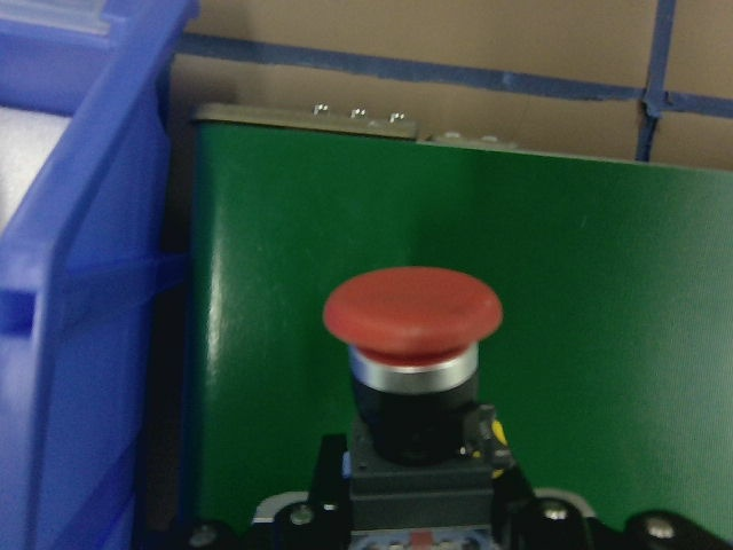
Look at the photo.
the spot at [158, 140] z distance from camera ... 21.2 centimetres.
the spot at [525, 312] z distance from camera ... 19.1 centimetres.
the spot at [420, 416] z distance from camera ... 13.0 centimetres.
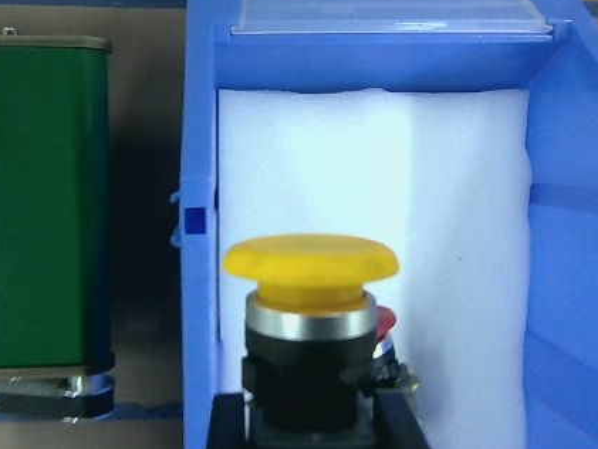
the spot at [404, 344] z distance from camera ... 37.6 centimetres.
the spot at [121, 172] z distance from camera ... 37.5 centimetres.
the spot at [512, 327] z distance from camera ... 38.2 centimetres.
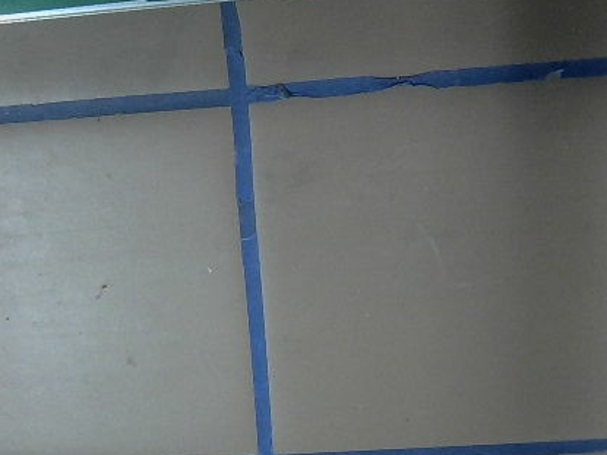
the spot at [148, 18] z distance from camera ... 38.4 centimetres.
the spot at [331, 297] z distance from camera ... 42.8 centimetres.
the spot at [424, 78] z distance from camera ... 39.7 centimetres.
